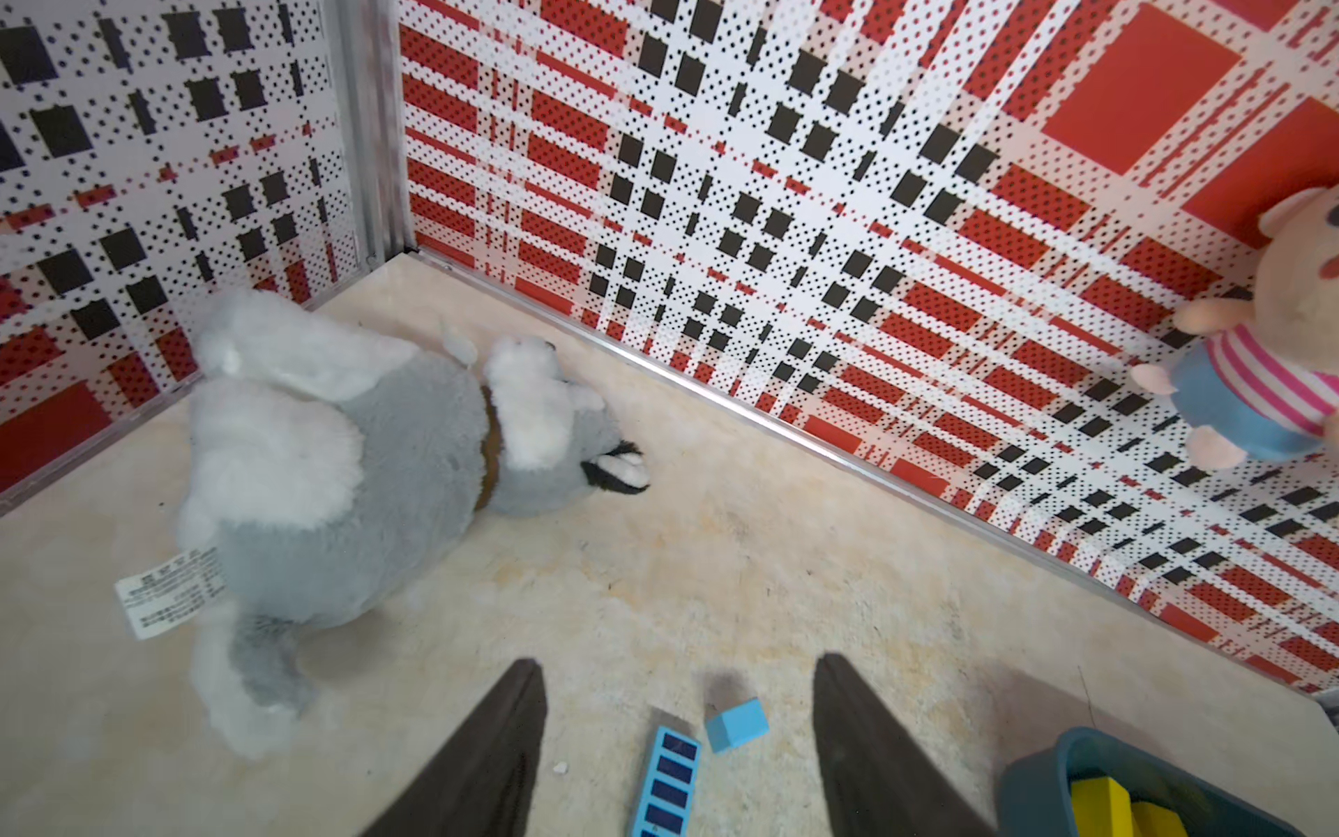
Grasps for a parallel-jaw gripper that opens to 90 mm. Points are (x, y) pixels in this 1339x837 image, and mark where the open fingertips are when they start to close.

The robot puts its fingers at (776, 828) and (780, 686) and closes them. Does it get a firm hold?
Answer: No

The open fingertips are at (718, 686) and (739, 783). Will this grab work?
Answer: Yes

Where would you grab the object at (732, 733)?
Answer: [[718, 694], [742, 770]]

